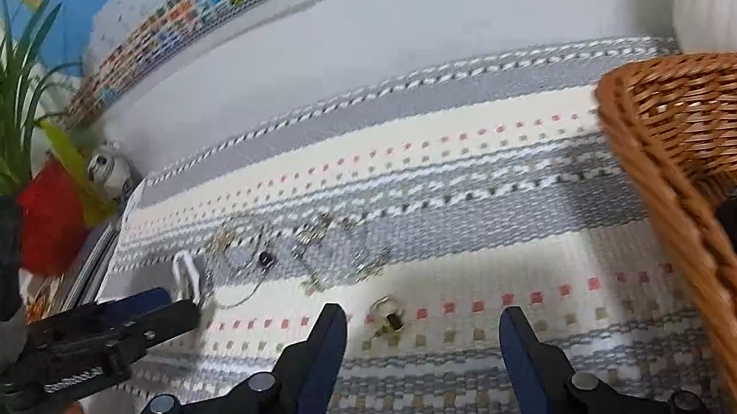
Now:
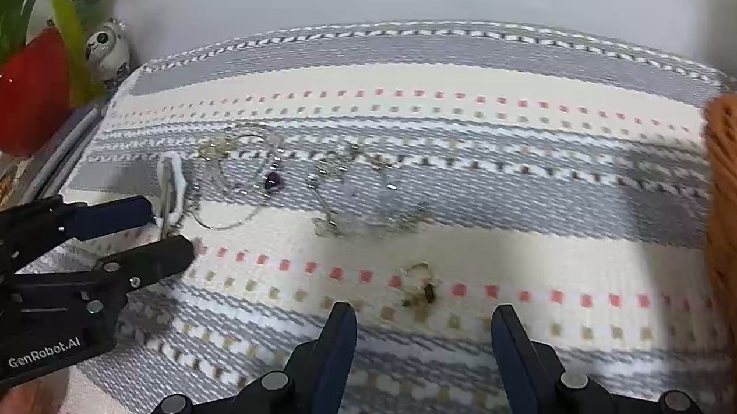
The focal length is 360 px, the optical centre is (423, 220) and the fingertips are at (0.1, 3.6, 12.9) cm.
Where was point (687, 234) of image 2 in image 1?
[636, 207]
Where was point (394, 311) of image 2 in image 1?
[371, 342]
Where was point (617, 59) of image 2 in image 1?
[547, 64]
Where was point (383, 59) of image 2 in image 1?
[340, 131]
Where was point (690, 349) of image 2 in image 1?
[653, 317]
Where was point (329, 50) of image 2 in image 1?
[295, 135]
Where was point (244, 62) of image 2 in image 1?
[229, 161]
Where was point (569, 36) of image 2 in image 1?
[497, 58]
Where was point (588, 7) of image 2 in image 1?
[500, 25]
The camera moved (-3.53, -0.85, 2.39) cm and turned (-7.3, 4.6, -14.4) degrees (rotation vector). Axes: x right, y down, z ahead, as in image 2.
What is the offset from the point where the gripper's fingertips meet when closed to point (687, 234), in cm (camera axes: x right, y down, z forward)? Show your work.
Match in image 1: (636, 207)
Lens distortion: too large to triangulate
Depth ≈ 14.2 cm
Right of the camera ≈ 13.0 cm
Down from the camera ≈ 0.7 cm
Offset = (right, down, depth) - fingertips = (13.0, 0.7, 14.2) - (0.1, 3.6, 12.9) = (12.9, -2.9, 1.3) cm
Between the fingers? no
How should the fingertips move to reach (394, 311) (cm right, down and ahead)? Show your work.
Match in image 1: (371, 342)
Lens distortion: small
Without the rotation = (371, 342) rotated by (7.3, -4.6, 14.4) degrees = (321, 275)
Shift in x = 321 - 394 = -73 px
Pixels from centre = 321 - 423 = -102 px
Depth = (focal length * move right - pixels from centre * move ahead) / shift = (360 * (-3.53) - (-102) * 2.39) / (-73) = (-1270.8 - (-243.78)) / (-73) = -1027.02 / (-73) = 14.1 cm
Right of the camera = (x - centre x) * depth / focal length = (394 - 423) * 14.1 / 360 = -1.1 cm
Down from the camera = (y - centre y) * depth / focal length = (311 - 220) * 14.1 / 360 = 3.6 cm
Offset = (right, down, depth) - fingertips = (-1.1, 3.6, 14.1) - (0.1, 3.6, 12.9) = (-1.2, 0.0, 1.2) cm
Between the fingers? maybe
